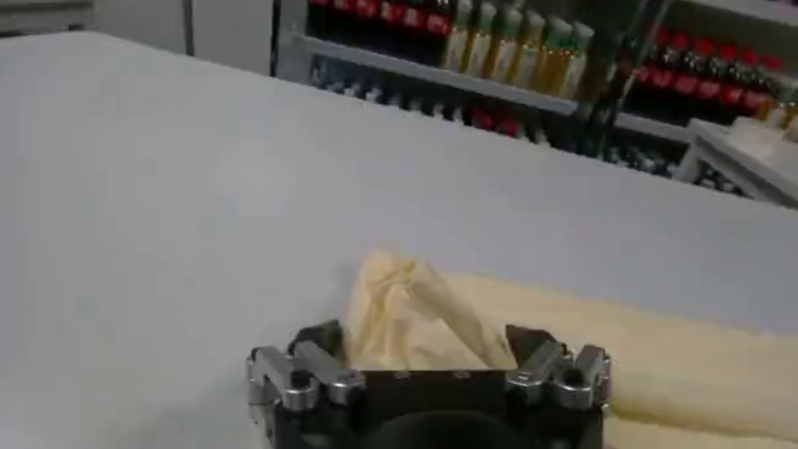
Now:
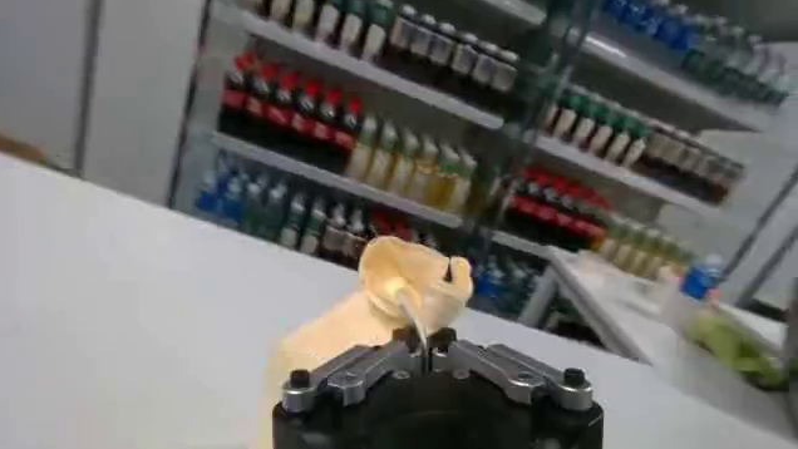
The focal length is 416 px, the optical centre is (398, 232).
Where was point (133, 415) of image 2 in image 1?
[251, 222]
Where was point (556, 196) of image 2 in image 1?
[701, 60]
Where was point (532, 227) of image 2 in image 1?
[668, 104]
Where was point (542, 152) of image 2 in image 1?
[683, 6]
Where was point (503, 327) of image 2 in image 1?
[651, 182]
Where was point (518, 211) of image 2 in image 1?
[649, 86]
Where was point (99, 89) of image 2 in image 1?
[198, 22]
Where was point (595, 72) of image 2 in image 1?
out of view
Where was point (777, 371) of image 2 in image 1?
out of view
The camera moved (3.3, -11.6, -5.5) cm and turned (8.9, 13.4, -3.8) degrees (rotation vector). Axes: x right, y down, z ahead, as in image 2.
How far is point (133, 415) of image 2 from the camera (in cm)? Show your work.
Match in image 1: (251, 222)
Lens distortion: small
Without the rotation = (251, 222) rotated by (-8.9, -13.4, 3.8) degrees = (126, 275)
Disparity in y = 275 - 415 = -140 px
Pixels from centre = 275 - 232 = 43 px
Depth = (focal length * move down - pixels from centre * move ahead) / disparity = (416 * (-11.6) - 43 * (-5.5)) / (-140) = (-4825.6 - (-236.5)) / (-140) = -4589.1 / (-140) = 32.8 cm
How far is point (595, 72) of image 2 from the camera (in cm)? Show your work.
Match in image 1: out of view, so can't triangulate
Depth ≈ 156.8 cm
